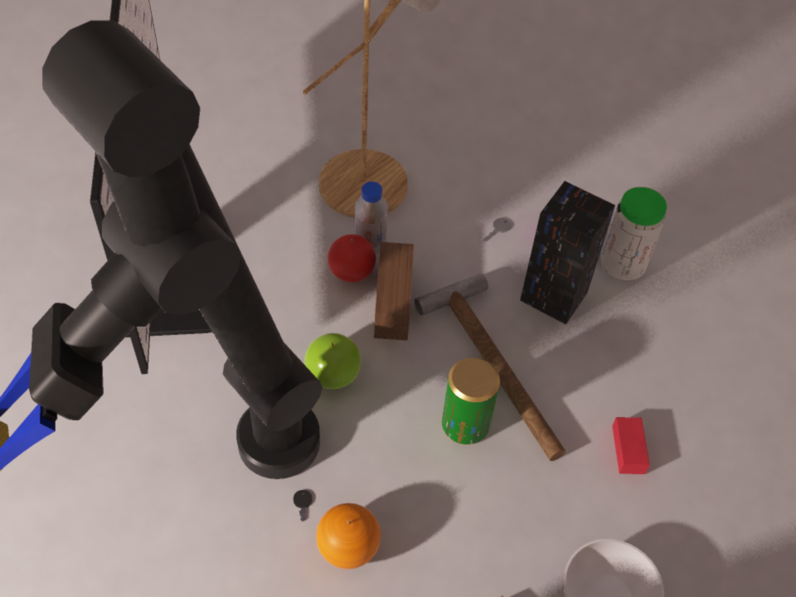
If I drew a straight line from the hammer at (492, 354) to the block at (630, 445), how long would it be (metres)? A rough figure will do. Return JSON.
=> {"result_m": 0.2}
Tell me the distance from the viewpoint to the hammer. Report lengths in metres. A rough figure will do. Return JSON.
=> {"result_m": 1.5}
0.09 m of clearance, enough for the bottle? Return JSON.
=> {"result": true}
